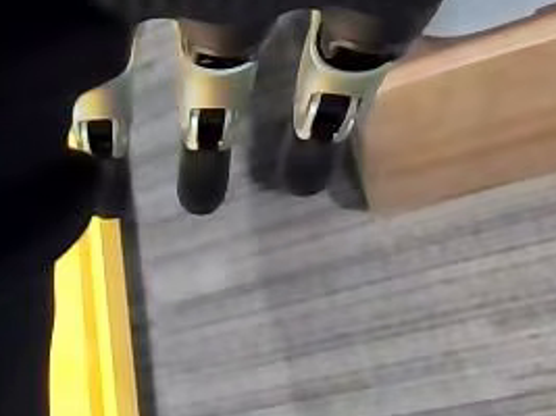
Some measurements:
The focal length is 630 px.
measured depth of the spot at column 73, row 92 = 0.062m
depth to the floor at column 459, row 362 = 0.608m
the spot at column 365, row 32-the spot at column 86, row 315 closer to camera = The spot at column 365, row 32
